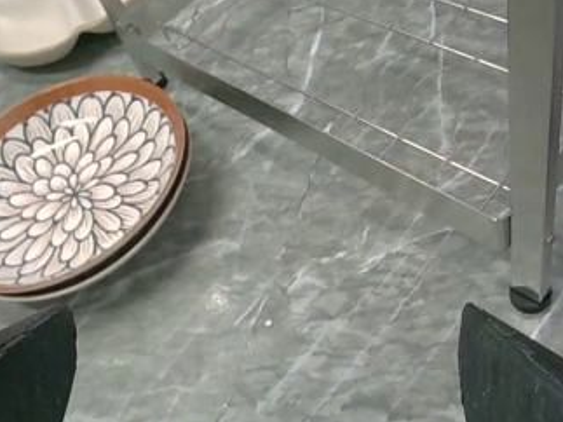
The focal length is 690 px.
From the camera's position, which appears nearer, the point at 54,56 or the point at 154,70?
the point at 154,70

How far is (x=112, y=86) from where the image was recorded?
1.861 ft

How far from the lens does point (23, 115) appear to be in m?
0.578

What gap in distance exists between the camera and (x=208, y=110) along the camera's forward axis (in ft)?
1.905

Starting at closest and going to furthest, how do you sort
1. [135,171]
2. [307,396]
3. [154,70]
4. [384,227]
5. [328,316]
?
[307,396], [328,316], [384,227], [135,171], [154,70]

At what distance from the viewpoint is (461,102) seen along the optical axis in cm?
50.8

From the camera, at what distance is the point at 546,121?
0.281m

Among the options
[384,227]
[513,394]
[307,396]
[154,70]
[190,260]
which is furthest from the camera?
[154,70]

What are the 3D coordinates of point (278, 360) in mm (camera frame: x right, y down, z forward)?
(-2, 92, 421)

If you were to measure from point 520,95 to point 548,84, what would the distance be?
1.5cm

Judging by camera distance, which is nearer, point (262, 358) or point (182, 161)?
point (262, 358)

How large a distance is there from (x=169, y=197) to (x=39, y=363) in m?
0.351

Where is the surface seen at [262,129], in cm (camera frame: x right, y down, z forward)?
(-1.5, -6.4, 54.8)

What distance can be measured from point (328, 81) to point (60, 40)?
0.267m

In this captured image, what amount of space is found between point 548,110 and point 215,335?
0.841ft

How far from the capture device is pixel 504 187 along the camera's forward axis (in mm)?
448

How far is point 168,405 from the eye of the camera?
1.388ft

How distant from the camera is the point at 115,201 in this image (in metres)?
0.520

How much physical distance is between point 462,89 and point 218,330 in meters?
0.253

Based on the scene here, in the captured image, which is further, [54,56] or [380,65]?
[54,56]

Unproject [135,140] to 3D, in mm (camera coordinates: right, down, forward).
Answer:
(-117, -56, 550)

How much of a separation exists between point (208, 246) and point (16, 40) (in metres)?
0.345

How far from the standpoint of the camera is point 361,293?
0.433 meters
